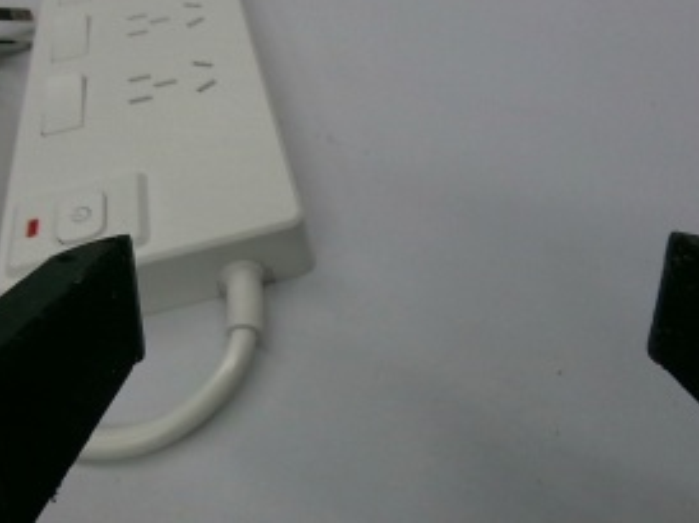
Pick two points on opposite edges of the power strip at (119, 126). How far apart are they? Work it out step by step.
Physical span ≈ 8.3 cm
Endpoints: (15, 146), (266, 99)
Span in pixels = sqrt((266 - 15)^2 + (146 - 99)^2) = 255 px
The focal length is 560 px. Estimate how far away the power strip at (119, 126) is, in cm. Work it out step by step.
Depth = focal length * physical span / span in pixels = 560 * 8.3 / 255 = 18.2 cm
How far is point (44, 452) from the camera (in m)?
0.068
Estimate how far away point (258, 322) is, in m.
0.150
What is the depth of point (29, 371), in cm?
6.6
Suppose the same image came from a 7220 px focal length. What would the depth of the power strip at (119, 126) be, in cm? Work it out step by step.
Depth = focal length * physical span / span in pixels = 7220 * 8.3 / 255 = 235.0 cm
